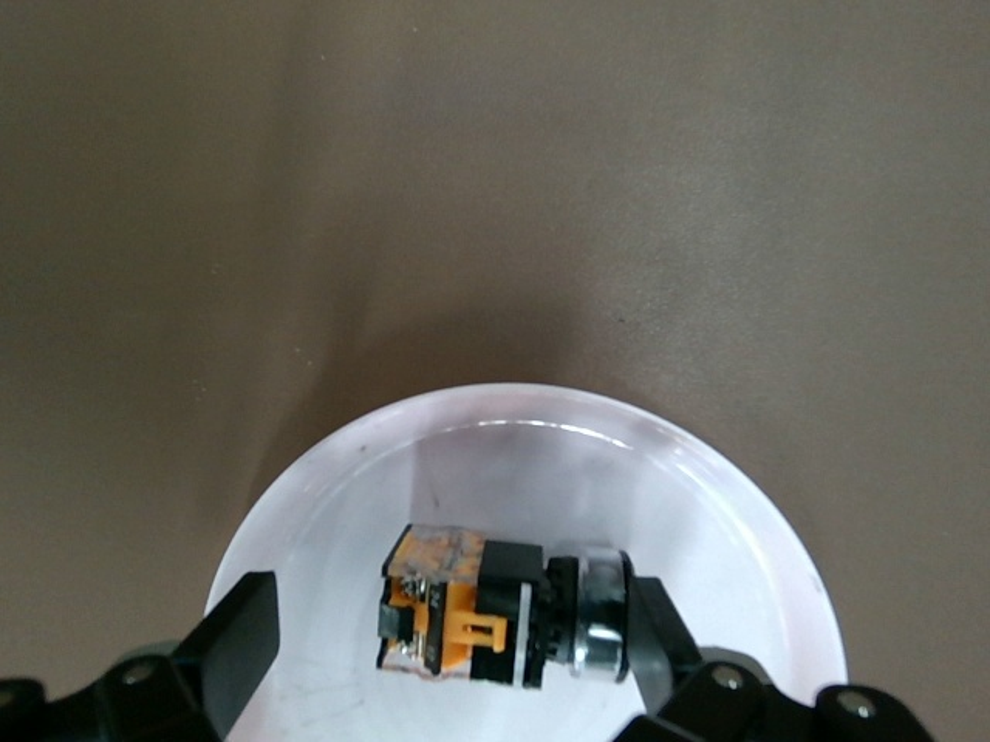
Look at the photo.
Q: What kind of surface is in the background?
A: A plain brown surface
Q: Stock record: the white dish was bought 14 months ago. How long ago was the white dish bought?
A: The white dish was bought 14 months ago.
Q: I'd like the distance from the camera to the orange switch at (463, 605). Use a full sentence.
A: In this image, the depth of the orange switch at (463, 605) is roughly 5.9 inches.
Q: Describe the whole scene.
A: A small electrical part with a black, orange and clear body and a shiny metallic end lies on its side in a round white dish. The dish rests on a plain brownish surface. Two black gripper fingers reach in from the lower left and lower right, on either side of the part.
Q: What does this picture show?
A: It shows a black and orange electrical component with a silver end lying on a white dish between two black gripper fingers.
